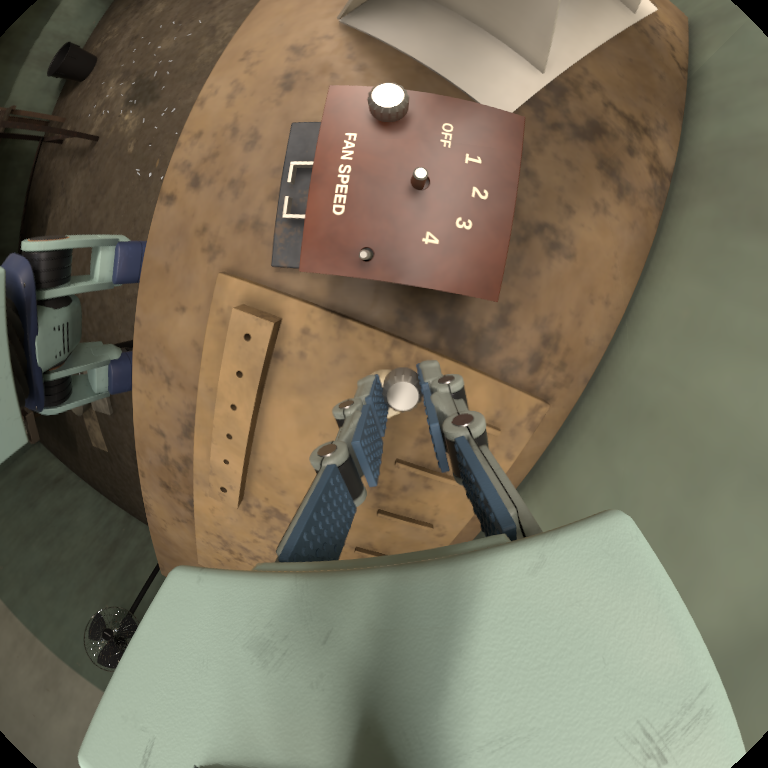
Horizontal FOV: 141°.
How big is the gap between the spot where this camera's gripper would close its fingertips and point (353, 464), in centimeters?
6.0

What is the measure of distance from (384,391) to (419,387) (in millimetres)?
20

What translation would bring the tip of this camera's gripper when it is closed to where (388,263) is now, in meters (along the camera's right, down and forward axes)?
(-0.007, -0.081, 0.007)

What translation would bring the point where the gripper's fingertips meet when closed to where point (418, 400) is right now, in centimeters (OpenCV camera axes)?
(1.0, 0.0, 0.9)

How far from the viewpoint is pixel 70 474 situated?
64.47 inches

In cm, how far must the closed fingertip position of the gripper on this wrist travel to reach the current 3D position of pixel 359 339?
10.7

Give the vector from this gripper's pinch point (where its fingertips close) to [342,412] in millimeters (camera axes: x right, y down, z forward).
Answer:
(-30, 4, -23)

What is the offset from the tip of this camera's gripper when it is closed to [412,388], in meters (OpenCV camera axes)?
(0.006, -0.007, 0.006)

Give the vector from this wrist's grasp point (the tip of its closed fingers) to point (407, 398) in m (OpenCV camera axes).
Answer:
(0.003, -0.001, 0.008)

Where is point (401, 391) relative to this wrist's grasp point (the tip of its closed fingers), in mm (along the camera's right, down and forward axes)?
(0, -5, 7)

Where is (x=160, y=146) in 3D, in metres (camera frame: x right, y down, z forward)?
(-0.983, -1.045, 0.832)

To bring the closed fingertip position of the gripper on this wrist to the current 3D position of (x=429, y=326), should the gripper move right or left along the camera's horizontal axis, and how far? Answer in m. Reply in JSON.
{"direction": "right", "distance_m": 0.029}

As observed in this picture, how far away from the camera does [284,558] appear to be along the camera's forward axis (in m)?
0.071

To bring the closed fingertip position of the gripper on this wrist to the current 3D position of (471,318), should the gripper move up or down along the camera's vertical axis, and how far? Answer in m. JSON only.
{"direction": "up", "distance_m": 0.067}

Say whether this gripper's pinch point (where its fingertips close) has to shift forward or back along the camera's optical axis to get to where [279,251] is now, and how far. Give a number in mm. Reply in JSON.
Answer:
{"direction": "forward", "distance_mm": 67}

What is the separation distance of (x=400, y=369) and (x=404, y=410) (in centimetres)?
2.5

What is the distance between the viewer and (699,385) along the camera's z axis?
14.7cm

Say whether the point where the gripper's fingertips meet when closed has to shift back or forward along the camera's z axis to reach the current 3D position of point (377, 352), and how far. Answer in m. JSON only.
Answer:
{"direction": "forward", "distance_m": 0.095}

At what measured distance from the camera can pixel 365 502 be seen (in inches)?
13.06

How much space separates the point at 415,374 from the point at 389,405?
2.4cm
